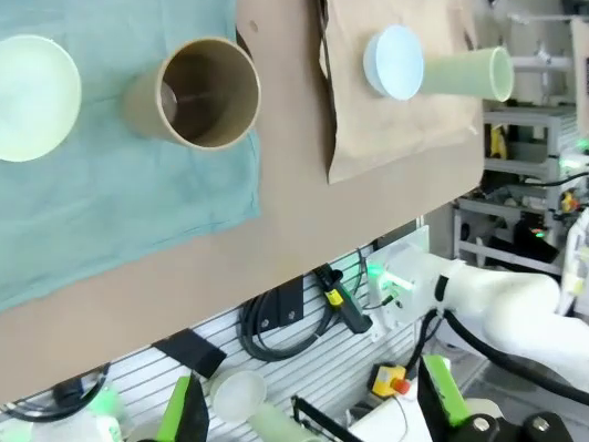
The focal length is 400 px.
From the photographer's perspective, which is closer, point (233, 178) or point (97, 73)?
point (97, 73)

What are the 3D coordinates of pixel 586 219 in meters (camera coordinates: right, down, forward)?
(1.608, -0.012, 1.806)

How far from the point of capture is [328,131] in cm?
62.4

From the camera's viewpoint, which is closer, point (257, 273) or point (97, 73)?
point (97, 73)

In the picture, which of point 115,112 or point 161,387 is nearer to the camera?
point 115,112

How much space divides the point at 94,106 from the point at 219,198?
0.193 m

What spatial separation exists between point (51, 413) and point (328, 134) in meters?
0.621

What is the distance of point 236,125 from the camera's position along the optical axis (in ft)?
1.068

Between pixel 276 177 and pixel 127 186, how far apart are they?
0.756ft

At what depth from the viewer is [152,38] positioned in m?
0.398

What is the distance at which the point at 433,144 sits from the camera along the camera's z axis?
0.753m

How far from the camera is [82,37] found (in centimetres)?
34.7

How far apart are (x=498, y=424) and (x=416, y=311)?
815 mm

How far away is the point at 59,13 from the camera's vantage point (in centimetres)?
32.2

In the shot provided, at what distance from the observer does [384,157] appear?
26.99 inches

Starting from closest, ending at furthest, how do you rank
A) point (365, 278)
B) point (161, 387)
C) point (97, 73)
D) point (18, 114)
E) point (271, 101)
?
point (18, 114), point (97, 73), point (271, 101), point (161, 387), point (365, 278)

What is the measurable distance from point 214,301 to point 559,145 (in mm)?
2049

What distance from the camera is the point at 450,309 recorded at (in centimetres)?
78.7

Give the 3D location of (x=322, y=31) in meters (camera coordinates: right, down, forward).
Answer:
(0.043, -0.286, 0.560)

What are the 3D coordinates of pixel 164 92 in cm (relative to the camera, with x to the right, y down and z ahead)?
(-13.2, -13.1, 38.1)

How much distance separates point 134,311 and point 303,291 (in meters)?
0.414

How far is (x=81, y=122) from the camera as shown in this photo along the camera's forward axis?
371 mm

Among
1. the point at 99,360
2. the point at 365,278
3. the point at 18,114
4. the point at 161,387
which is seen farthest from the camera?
the point at 365,278
